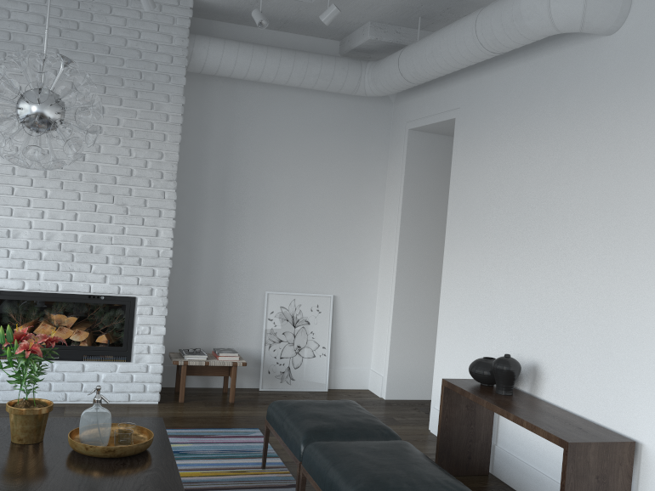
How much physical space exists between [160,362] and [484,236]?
2724 millimetres

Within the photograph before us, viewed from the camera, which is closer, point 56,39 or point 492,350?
point 492,350

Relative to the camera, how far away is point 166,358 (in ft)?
21.7

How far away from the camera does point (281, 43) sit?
6765 millimetres

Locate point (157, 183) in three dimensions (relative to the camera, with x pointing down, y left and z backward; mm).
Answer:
(-490, 1326, -5936)

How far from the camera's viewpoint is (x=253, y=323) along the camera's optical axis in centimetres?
682

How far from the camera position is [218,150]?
6650 mm

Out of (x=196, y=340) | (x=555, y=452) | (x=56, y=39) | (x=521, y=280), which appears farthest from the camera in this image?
(x=196, y=340)

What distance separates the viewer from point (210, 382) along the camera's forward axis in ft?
22.1

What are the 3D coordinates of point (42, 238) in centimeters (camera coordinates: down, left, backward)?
(-5, 214, -573)

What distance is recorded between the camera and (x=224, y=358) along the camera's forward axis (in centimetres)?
629

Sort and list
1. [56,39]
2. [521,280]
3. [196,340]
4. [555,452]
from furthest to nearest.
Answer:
[196,340] > [56,39] > [521,280] > [555,452]

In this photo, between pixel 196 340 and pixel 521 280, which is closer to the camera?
pixel 521 280

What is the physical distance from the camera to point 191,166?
259 inches

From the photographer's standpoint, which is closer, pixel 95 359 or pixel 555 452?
pixel 555 452

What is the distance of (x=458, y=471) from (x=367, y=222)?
2.86m

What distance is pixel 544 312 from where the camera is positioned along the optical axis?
448cm

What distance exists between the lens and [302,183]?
22.6 feet

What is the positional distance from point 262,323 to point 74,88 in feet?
12.3

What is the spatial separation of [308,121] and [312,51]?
0.63 metres

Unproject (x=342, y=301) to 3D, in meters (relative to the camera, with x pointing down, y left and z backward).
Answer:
(0.52, -0.14, -7.06)

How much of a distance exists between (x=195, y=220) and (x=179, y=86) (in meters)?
1.23

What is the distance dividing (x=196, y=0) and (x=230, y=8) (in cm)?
29
